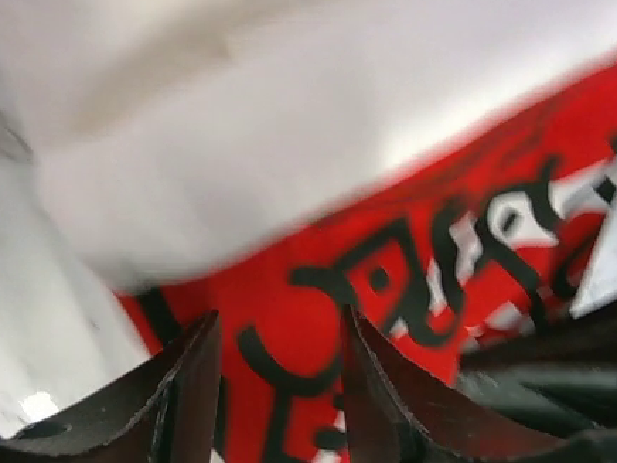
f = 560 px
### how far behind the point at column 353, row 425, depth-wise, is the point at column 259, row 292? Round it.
Relative to the camera, the point at column 259, row 292 is deeper than the point at column 353, row 425 by 4 centimetres.

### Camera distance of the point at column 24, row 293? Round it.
The point at column 24, row 293 is at a depth of 16 centimetres.

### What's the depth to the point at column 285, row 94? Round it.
From the viewpoint of this photo, the point at column 285, row 94 is 15 centimetres away.

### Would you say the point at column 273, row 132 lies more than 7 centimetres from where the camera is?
Yes.

